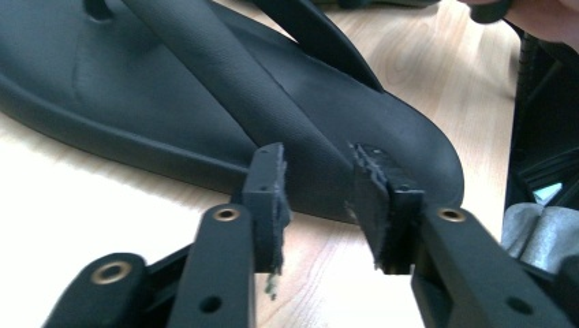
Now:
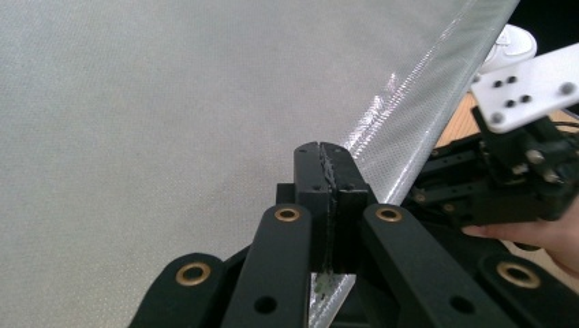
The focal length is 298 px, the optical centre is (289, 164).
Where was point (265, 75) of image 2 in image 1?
out of view
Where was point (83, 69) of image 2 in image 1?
out of view
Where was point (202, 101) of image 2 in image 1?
out of view
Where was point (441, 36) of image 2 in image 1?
out of view
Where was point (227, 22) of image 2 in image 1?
out of view
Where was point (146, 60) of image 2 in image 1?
out of view
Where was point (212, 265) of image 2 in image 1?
on the gripper
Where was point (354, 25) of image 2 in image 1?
out of view
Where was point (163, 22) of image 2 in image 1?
out of view
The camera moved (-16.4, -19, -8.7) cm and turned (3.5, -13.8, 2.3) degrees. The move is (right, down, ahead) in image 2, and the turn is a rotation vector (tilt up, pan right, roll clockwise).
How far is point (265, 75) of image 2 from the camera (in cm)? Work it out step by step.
Match in image 1: out of view, so can't triangulate
Depth: about 14.0 cm
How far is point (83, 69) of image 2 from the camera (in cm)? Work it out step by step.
Match in image 1: out of view, so can't triangulate
Depth: about 12.7 cm
